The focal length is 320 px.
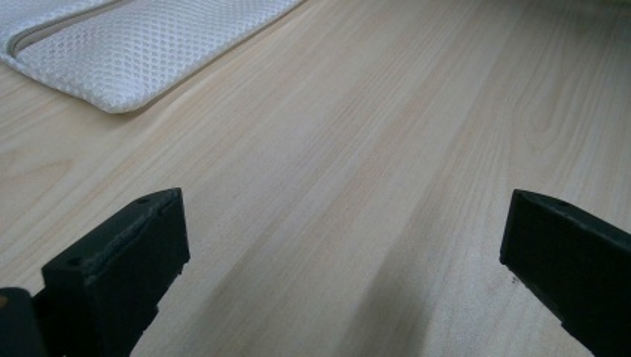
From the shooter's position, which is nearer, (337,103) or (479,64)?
(337,103)

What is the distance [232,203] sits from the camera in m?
0.130

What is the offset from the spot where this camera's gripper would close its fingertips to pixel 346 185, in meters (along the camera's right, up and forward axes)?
(0.003, 0.004, 0.026)

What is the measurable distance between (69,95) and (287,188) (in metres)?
0.115

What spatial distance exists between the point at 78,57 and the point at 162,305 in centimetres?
12.9

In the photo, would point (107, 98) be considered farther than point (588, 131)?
No

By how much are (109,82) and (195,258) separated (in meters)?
0.090

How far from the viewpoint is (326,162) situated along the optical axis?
0.144m

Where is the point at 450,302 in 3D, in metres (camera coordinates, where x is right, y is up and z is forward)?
(0.050, -0.045, 0.117)

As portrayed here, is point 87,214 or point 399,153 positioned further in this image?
point 399,153

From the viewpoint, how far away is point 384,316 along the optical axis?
112mm

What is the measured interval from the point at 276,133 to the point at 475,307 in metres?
0.108

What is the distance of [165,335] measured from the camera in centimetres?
10.4

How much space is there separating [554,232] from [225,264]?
3.92 inches

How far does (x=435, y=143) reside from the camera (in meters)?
0.155

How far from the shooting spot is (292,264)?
0.392 feet

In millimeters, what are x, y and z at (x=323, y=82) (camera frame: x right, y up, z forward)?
(5, 50, 170)

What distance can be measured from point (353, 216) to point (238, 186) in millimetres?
49

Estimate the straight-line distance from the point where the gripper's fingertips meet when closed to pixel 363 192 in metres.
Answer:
0.027

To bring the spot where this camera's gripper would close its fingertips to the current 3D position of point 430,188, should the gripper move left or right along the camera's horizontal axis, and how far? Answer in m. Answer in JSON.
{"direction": "right", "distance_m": 0.041}

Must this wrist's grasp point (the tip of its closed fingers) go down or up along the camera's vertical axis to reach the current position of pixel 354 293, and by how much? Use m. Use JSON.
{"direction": "down", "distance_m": 0.035}

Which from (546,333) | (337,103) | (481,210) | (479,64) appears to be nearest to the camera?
(546,333)

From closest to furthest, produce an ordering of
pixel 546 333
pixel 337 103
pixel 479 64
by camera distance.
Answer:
1. pixel 546 333
2. pixel 337 103
3. pixel 479 64

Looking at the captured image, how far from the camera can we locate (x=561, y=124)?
16.9 centimetres

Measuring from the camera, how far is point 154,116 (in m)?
0.149

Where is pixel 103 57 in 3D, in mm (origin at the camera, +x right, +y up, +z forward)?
(-100, 58, 152)

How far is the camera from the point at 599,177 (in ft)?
0.501
